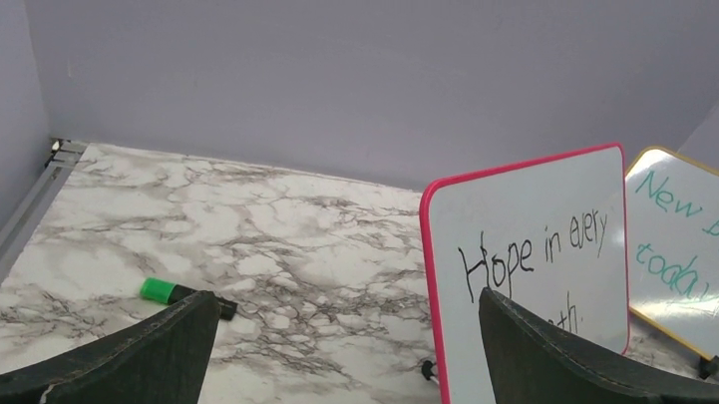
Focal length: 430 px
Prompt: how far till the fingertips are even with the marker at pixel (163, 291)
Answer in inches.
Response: 7.4 inches

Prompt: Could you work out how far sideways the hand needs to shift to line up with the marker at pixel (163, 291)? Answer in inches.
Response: left 8.7 inches

